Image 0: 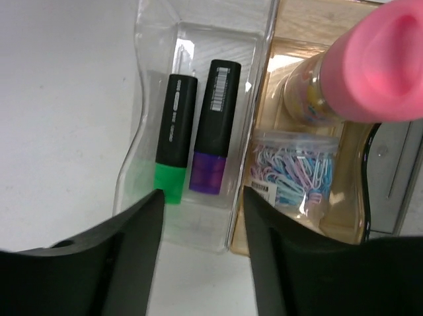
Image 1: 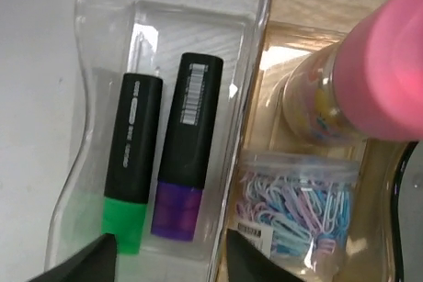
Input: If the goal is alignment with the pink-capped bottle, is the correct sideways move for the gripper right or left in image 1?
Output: right
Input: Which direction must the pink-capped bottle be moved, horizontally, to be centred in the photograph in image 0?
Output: left
